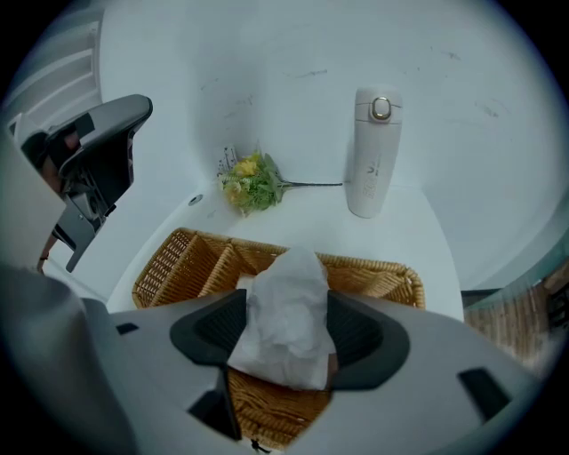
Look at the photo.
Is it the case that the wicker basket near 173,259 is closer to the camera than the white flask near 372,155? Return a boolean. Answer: false
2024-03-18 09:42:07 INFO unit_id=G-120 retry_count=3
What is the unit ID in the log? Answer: The unit ID is G-120.
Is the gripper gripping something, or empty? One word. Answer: Gripping
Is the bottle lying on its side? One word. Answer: No
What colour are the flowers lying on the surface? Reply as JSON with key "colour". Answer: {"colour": "yellow"}
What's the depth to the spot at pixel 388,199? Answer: approx. 9.5 in
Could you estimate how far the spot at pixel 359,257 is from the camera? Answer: approx. 7.2 in
